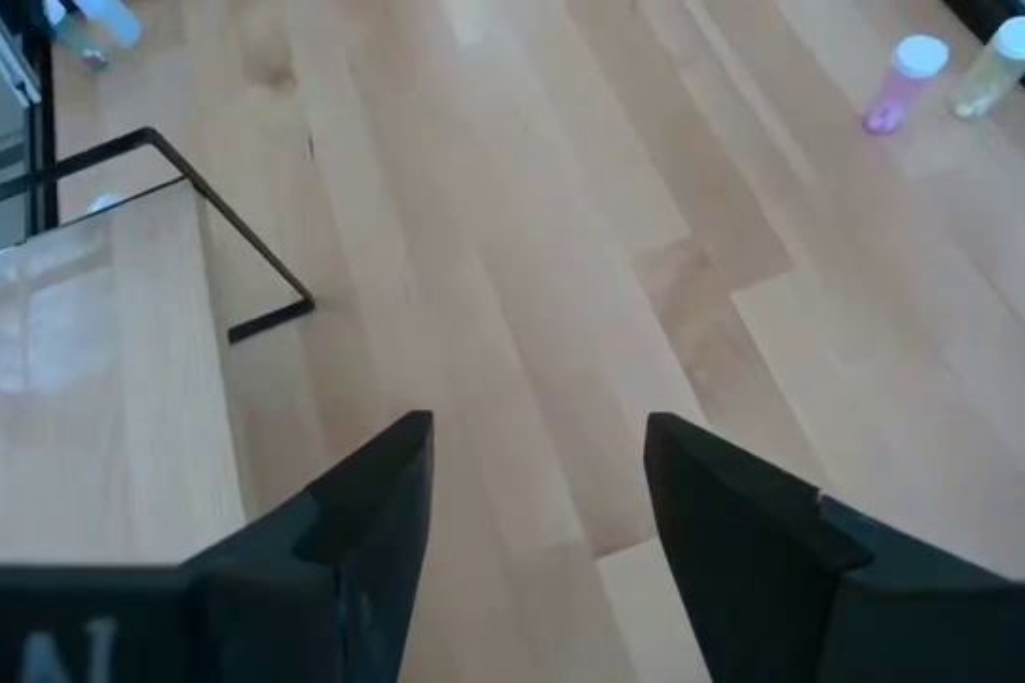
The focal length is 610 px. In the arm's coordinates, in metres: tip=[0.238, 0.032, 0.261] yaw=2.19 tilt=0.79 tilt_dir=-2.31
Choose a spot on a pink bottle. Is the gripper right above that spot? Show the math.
Pink bottle: at (919, 57)
Where the gripper would land: (593, 548)
Error right in the picture ≈ 0.216 m
Error up in the picture ≈ 0.271 m
Picture right, in the arm's axes = (cos(yaw), sin(yaw)) = (cos(2.19), sin(2.19)) = (-0.580, 0.814)
Picture up, in the arm's axes = (-sin(yaw), cos(yaw)) = (-0.814, -0.580)
Move = error right · picture right + error up · picture up = 0.216 · (-0.580, 0.814) + 0.271 · (-0.814, -0.580) = (-0.346, 0.019) m
Goal = tip + move = (0.238, 0.032) + (-0.346, 0.019) = (-0.108, 0.051) m
Length of the move = √((-0.346)² + 0.019²) = 0.347 m
Lined up (within 0.02 m)? 0.347 ≥ 0.02, so no
